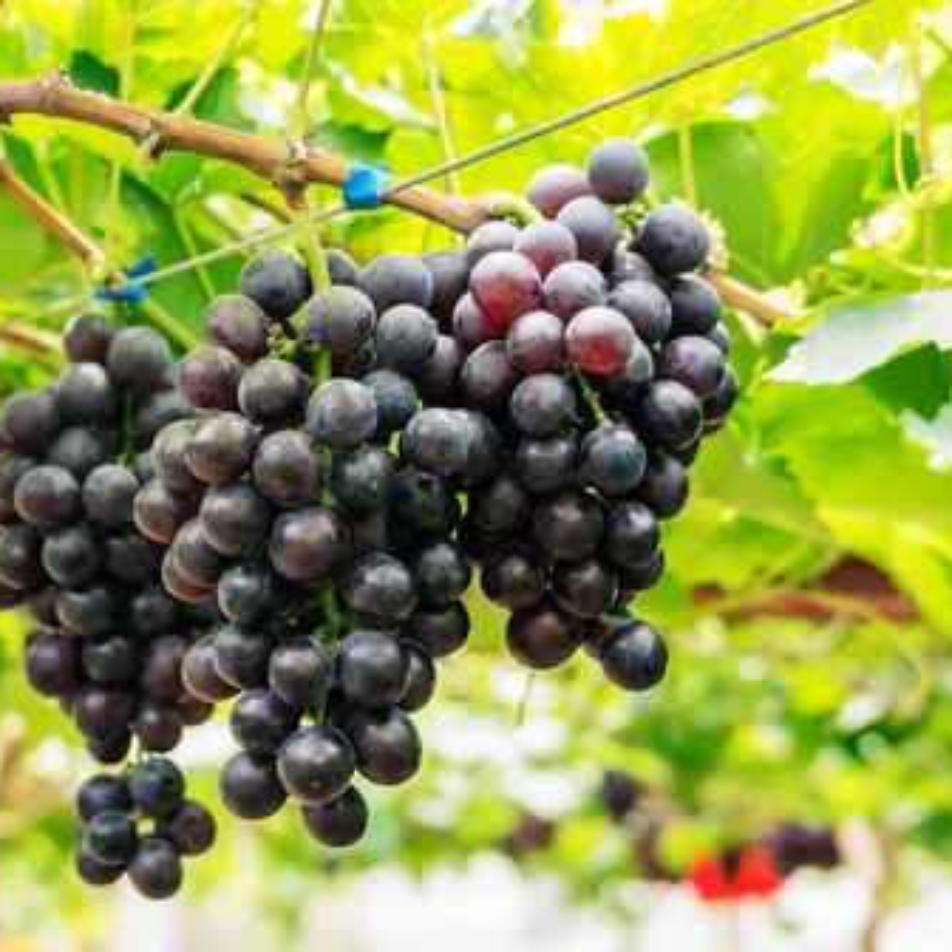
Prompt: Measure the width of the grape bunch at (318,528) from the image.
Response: 10.1 centimeters

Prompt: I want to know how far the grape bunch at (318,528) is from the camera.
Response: 80.2 centimeters

